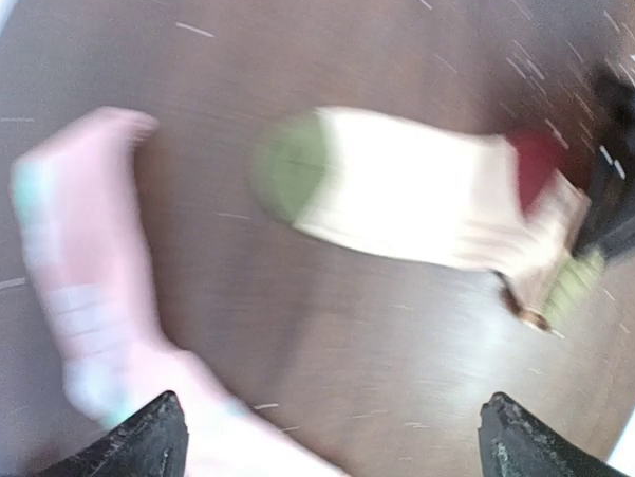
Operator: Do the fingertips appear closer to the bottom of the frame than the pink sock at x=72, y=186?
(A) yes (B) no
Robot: A
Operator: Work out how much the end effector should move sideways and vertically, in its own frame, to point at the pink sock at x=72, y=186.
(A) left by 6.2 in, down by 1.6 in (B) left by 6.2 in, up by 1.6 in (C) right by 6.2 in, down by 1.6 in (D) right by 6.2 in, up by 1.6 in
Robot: B
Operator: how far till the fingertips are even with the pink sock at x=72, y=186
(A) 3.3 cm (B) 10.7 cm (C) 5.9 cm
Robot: B
